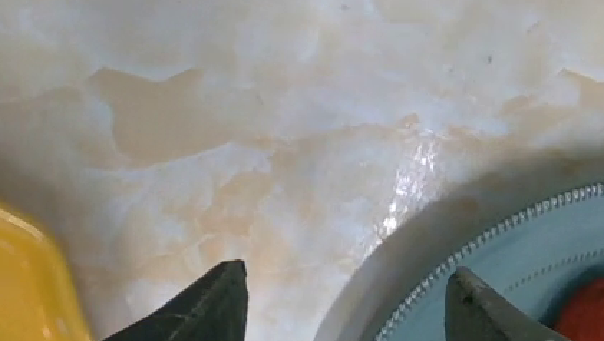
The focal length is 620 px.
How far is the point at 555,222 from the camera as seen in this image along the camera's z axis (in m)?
0.203

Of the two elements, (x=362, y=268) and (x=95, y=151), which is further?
(x=362, y=268)

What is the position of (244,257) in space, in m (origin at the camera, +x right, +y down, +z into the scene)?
(-0.018, 0.029, 0.204)

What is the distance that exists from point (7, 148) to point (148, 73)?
0.150ft

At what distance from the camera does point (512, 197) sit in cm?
21.5

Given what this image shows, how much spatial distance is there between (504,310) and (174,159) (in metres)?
0.117

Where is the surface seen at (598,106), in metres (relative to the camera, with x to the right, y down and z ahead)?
(0.105, -0.023, 0.213)

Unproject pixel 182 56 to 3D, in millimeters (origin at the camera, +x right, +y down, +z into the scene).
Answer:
(-35, -33, 187)

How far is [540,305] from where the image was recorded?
216 mm

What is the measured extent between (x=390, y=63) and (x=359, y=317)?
0.088 meters

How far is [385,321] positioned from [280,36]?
0.098 metres

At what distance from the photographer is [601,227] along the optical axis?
0.206 metres

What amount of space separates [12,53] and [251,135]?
7.1 cm

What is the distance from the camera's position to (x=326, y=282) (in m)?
0.210

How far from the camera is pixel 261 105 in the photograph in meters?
0.194

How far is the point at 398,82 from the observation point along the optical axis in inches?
7.85

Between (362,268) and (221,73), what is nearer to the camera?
(221,73)

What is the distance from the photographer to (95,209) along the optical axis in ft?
0.632

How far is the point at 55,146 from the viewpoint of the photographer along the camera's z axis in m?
0.187

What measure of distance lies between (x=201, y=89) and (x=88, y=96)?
1.28 inches
